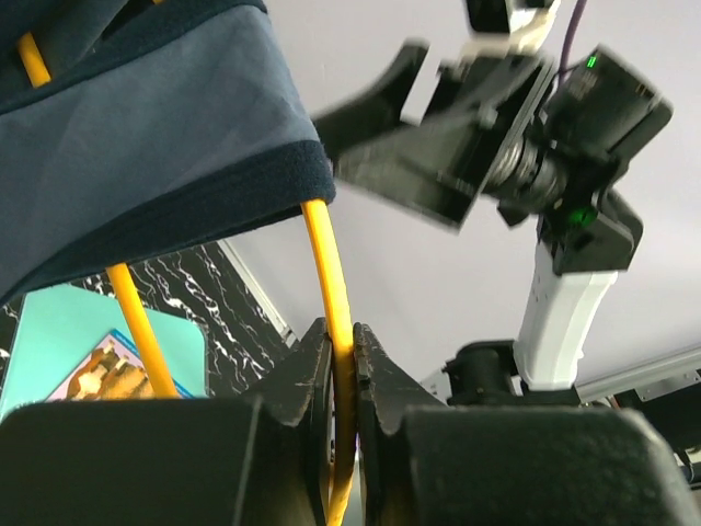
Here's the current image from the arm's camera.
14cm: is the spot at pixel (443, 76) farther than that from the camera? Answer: yep
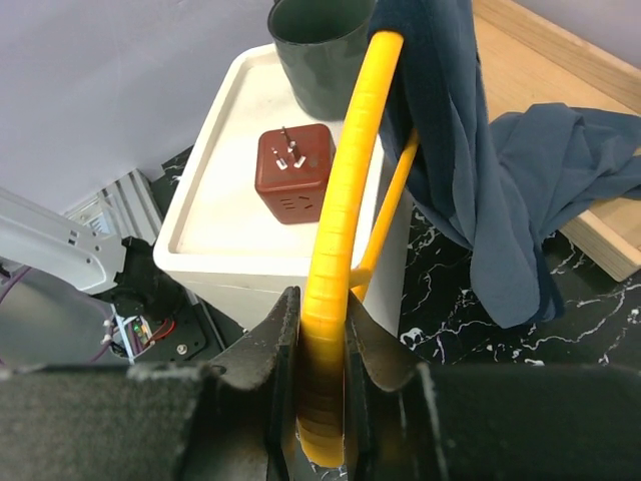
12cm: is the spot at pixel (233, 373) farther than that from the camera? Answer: nope
